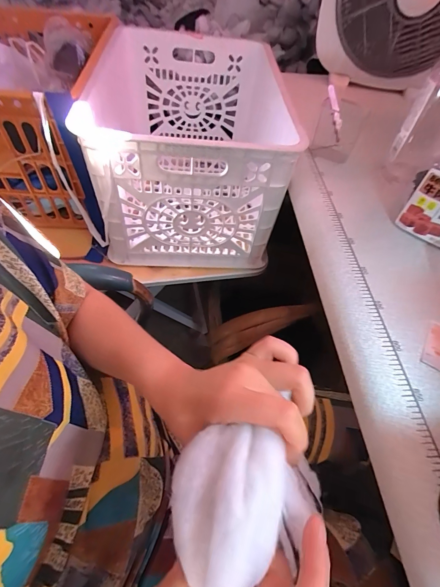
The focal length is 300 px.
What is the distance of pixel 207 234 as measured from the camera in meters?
0.579

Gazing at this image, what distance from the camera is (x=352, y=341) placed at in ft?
1.068

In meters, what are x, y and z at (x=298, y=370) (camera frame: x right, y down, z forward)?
(0.058, 0.057, 0.222)

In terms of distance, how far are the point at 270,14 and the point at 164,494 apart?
1.149 metres

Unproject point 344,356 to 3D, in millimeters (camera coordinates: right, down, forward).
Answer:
(138, 70, 332)

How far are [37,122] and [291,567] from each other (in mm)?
623

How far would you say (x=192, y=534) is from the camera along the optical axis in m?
0.164

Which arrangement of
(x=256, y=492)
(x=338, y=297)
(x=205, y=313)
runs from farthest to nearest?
(x=205, y=313) > (x=338, y=297) > (x=256, y=492)

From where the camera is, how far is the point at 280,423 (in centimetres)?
18.7

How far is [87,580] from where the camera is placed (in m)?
0.267

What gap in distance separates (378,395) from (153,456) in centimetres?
25.9

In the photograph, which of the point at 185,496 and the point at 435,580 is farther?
the point at 435,580

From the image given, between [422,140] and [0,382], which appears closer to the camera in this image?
[0,382]

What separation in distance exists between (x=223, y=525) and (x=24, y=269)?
0.252m

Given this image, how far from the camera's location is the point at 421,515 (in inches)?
9.27

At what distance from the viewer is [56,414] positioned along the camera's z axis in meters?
0.272

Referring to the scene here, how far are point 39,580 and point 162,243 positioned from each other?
487mm

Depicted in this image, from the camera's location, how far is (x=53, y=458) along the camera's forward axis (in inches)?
10.66

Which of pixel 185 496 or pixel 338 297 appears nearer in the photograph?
pixel 185 496

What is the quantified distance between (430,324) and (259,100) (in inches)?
26.56

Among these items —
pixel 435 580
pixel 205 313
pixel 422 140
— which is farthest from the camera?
pixel 205 313

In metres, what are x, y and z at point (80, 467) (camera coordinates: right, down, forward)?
(-0.138, 0.171, 0.297)

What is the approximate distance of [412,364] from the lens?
300 mm
